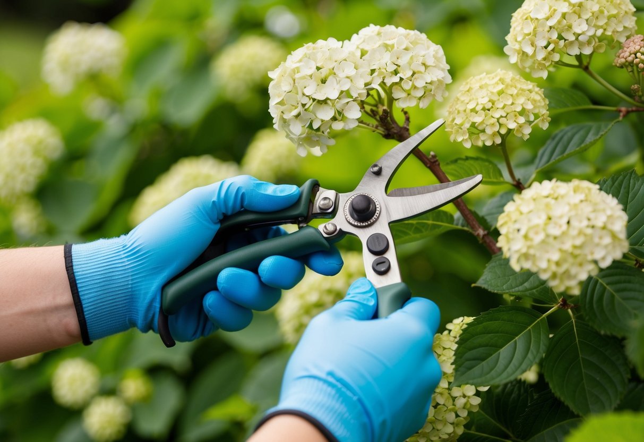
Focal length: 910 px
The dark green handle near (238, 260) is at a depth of 595 mm.
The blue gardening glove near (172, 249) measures 93 mm across.
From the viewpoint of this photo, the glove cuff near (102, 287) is 644 mm away.
